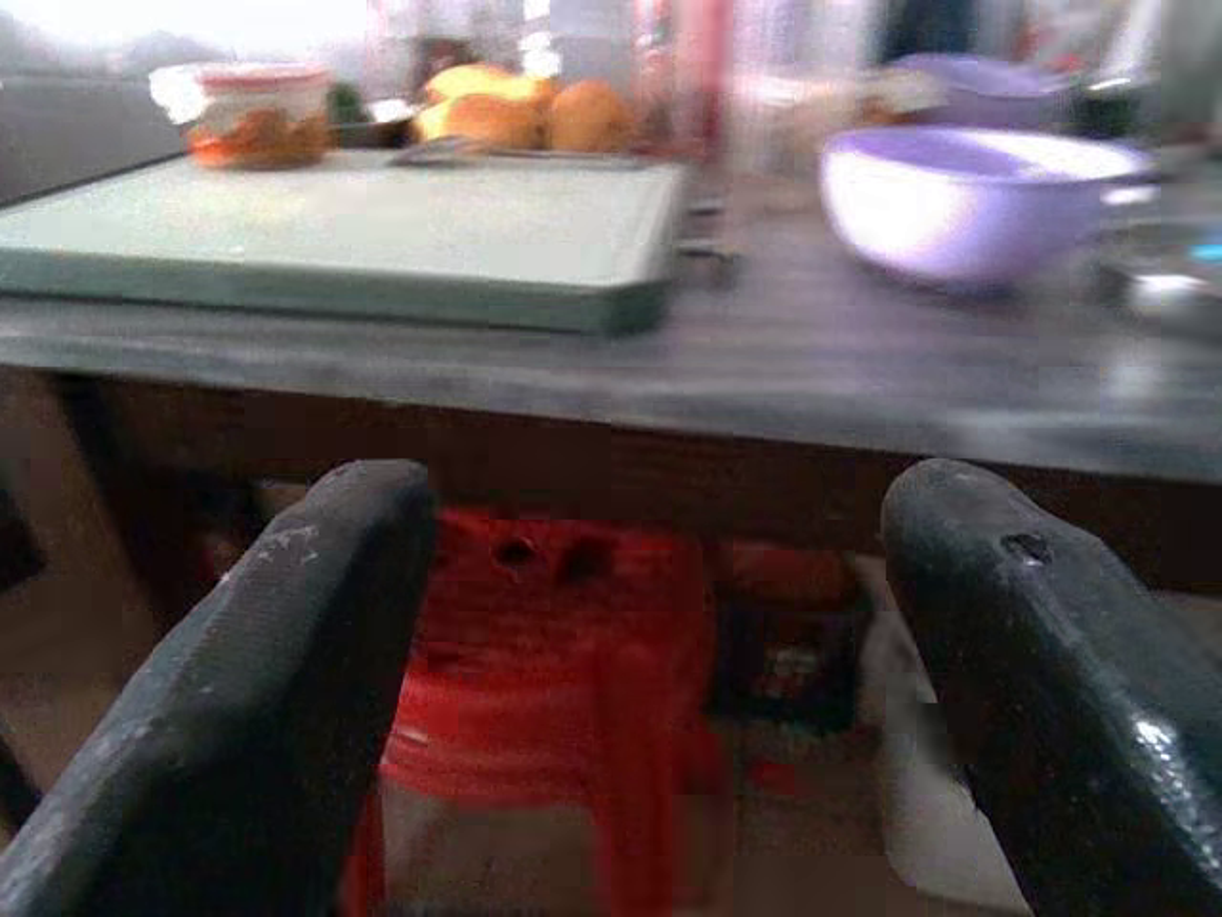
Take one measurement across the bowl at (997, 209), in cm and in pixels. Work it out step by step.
Actual size ≈ 12.5 cm
Opposite edges: (824, 195), (1100, 218)
Apparent size = sqrt((1100 - 824)^2 + (218 - 195)^2) = 277 px
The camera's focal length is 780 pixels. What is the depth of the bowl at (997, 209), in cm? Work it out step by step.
Distance = focal length * actual size / apparent size = 780 * 12.5 / 277 = 35.2 cm
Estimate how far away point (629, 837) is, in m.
0.563
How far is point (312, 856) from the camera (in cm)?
6.5
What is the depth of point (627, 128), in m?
0.618
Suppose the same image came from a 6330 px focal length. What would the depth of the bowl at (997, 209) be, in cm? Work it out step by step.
Distance = focal length * actual size / apparent size = 6330 * 12.5 / 277 = 285.6 cm
